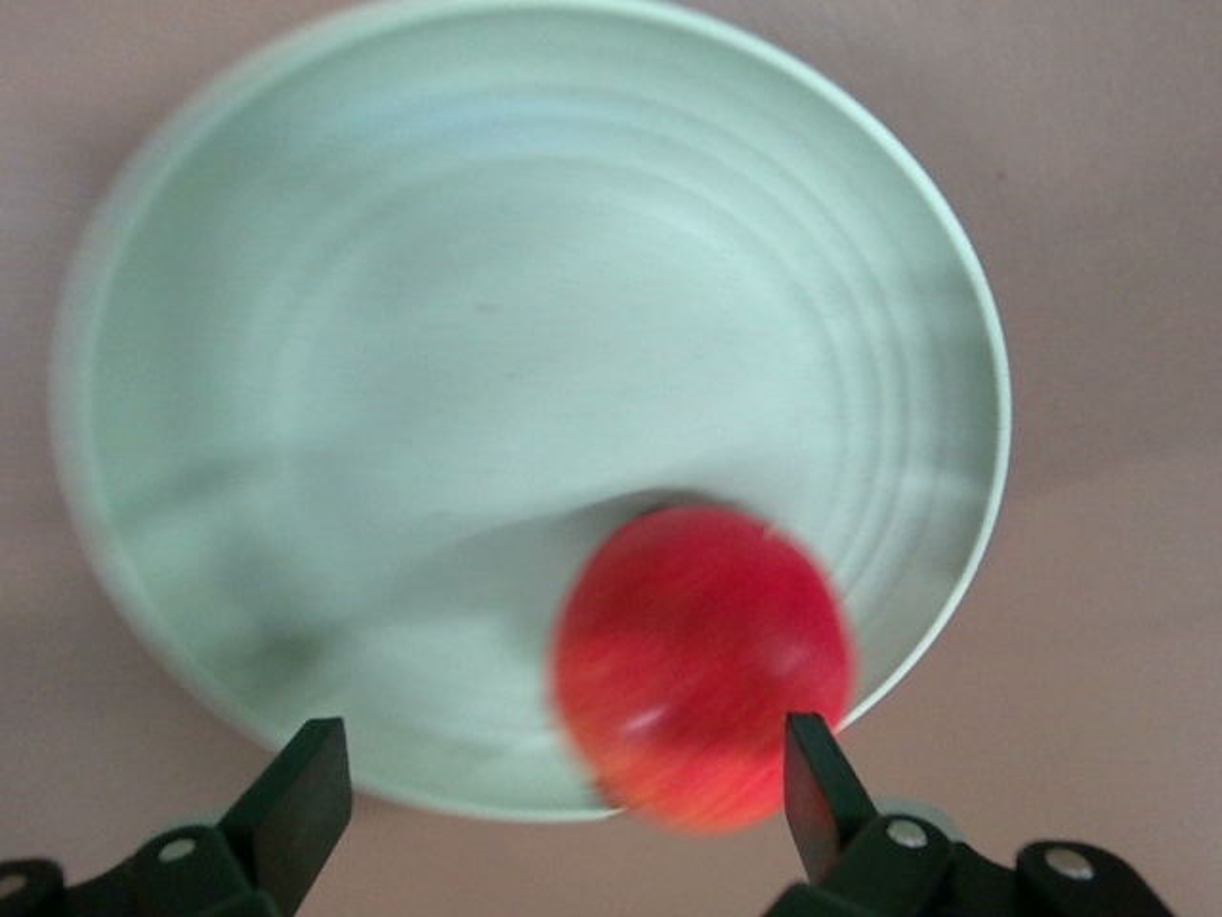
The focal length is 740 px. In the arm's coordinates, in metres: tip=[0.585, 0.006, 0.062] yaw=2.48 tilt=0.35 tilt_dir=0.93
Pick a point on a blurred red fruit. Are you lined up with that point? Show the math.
Blurred red fruit: at (699, 663)
Going straight down, the gripper lands at: (569, 676)
Offset right in the picture ≈ 0.030 m
Offset up in the picture ≈ 0.012 m
Picture right, in the arm's axes = (cos(yaw), sin(yaw)) = (cos(2.48), sin(2.48)) = (-0.789, 0.614)
Picture up, in the arm's axes = (-sin(yaw), cos(yaw)) = (-0.614, -0.789)
Move = offset right * picture right + offset up * picture up = 0.030 * (-0.789, 0.614) + 0.012 * (-0.614, -0.789) = (-0.031, 0.009) m
New position = tip + move = (0.585, 0.006) + (-0.031, 0.009) = (0.554, 0.015) m
Distance to move = sqrt((-0.031)^2 + 0.009^2) = 0.032 m
Lined up (within 0.02 m)? 0.032 >= 0.02, so no
